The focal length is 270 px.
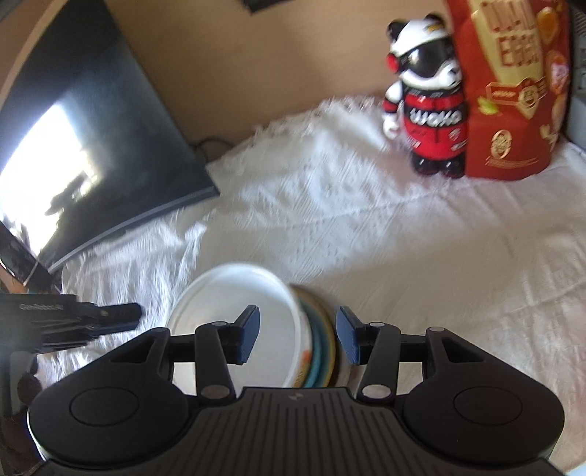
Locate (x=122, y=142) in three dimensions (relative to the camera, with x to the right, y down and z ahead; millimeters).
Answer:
(-290, -170, 358)

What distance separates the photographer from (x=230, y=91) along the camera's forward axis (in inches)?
16.54

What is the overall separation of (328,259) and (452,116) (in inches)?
10.54

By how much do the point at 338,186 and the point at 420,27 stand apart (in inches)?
10.93

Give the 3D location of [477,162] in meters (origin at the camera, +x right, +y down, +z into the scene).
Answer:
(0.280, -0.128, 0.336)

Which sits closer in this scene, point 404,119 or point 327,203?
point 404,119

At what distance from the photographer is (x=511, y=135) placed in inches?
10.83

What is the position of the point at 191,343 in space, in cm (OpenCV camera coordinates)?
(-3.5, 3.3, 8.2)

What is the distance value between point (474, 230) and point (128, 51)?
53.9 centimetres

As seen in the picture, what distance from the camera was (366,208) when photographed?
0.400 m

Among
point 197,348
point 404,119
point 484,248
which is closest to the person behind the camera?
point 197,348

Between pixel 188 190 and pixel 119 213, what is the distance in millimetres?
194

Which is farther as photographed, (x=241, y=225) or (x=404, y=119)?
(x=241, y=225)

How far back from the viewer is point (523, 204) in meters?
0.294

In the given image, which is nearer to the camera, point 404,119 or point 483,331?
point 483,331

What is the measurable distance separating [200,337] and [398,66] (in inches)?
13.87

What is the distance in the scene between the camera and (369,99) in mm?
404

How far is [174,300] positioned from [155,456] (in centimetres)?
38.6

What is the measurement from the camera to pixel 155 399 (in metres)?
0.048

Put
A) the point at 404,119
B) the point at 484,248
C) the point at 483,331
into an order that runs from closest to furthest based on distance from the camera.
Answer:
the point at 483,331 < the point at 484,248 < the point at 404,119

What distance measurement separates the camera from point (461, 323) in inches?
10.11

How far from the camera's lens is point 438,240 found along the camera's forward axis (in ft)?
1.079

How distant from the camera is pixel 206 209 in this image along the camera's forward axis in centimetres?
44.7
